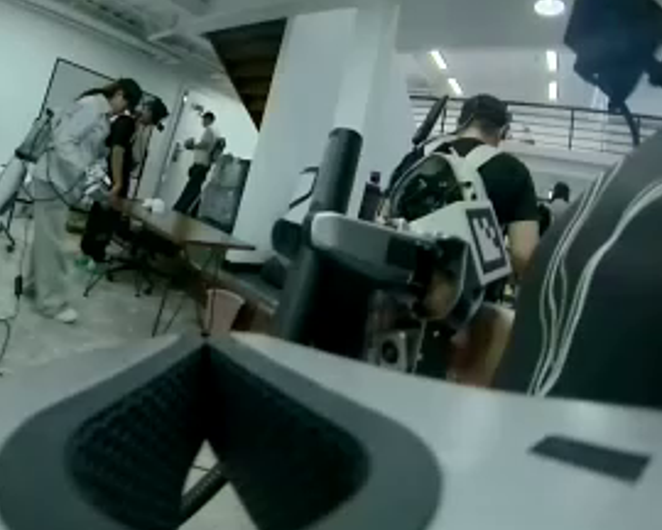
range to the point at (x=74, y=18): 266.6 cm
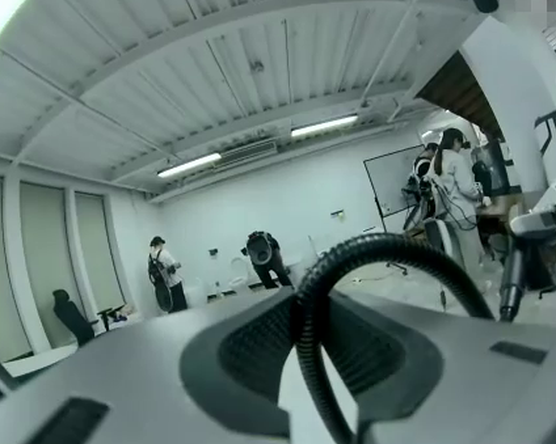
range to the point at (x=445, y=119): 301.1 cm
